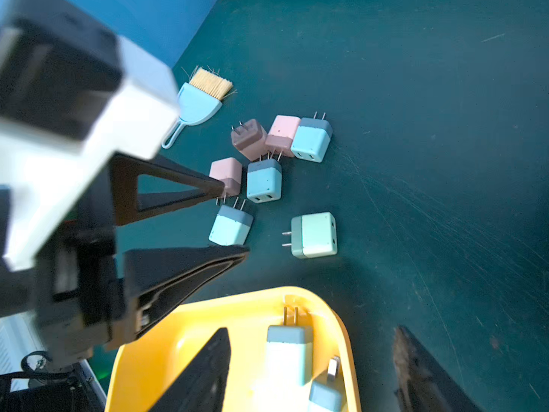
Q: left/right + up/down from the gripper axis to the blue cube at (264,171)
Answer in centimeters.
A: You'd move 5.5 cm to the left and 2.3 cm down.
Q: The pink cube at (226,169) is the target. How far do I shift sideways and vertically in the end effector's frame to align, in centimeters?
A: Aligning the claw with the pink cube at (226,169) in the gripper's own frame takes 11.2 cm to the left and 3.0 cm down.
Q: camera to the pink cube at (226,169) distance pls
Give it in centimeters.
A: Maybe 35.2 cm.
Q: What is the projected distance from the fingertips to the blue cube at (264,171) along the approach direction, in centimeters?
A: About 24.6 cm along the axis.
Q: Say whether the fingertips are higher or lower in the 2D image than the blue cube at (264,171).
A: In the 2D image, the fingertips appear lower than the blue cube at (264,171).
